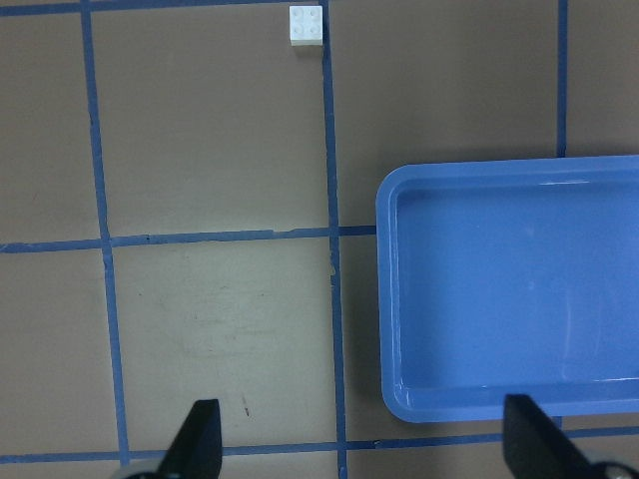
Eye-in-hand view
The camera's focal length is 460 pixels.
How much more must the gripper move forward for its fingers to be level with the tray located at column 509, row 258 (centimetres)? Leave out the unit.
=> 33.6
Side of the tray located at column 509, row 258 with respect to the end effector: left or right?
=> right
